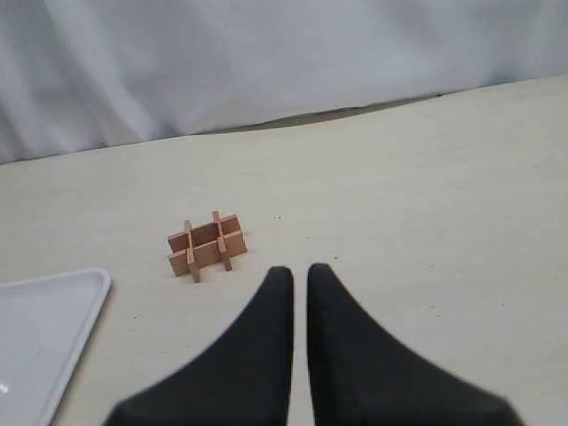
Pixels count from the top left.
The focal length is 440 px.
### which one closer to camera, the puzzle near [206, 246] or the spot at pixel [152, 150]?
The puzzle near [206, 246].

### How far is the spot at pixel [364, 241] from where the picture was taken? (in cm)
41.4 cm.

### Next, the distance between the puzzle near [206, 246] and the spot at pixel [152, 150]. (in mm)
319 mm.

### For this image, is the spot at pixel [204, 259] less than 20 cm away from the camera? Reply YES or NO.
NO.

